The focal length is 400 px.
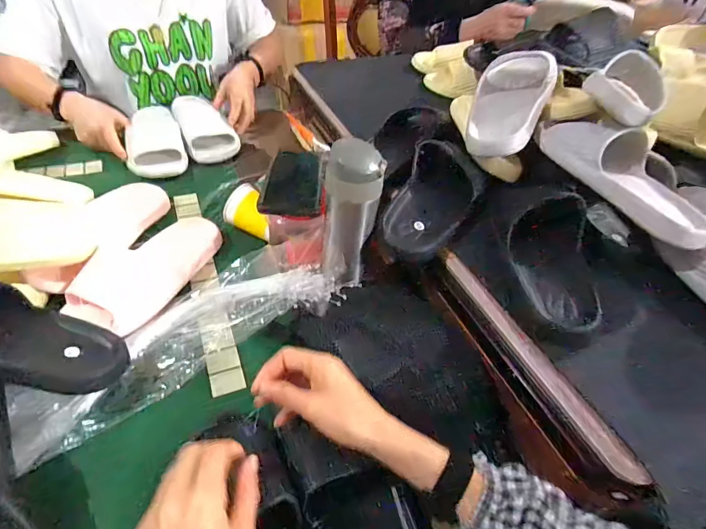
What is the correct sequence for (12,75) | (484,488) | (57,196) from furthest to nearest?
(12,75) → (57,196) → (484,488)

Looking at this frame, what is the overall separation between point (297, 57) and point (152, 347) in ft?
6.245

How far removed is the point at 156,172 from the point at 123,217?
0.553 ft

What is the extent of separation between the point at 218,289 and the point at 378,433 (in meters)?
0.287

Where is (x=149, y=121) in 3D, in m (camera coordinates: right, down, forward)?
(-0.402, -0.281, 0.786)

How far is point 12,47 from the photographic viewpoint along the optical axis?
79.3 cm

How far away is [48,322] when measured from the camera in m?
0.442

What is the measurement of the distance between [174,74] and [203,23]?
0.126 metres

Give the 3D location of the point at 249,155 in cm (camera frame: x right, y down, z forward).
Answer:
(-21.4, -22.2, 82.2)

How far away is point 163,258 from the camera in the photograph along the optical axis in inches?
22.66

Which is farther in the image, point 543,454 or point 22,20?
point 22,20

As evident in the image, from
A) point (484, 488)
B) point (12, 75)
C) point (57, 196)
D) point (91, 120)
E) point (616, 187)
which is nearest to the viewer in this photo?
point (484, 488)

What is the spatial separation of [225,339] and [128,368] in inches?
4.30

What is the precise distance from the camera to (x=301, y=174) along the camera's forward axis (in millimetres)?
486

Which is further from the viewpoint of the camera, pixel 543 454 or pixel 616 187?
pixel 616 187

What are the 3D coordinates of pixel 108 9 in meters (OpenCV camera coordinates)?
(-0.497, -0.517, 0.808)

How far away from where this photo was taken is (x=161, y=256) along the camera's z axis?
0.578 m

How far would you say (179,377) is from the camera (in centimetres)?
46.8

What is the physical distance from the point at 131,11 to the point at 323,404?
0.902 meters

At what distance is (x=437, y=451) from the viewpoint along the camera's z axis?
345 millimetres

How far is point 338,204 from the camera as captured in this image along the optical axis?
1.547ft

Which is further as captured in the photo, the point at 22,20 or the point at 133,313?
the point at 22,20

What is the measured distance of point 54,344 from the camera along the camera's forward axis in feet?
1.394
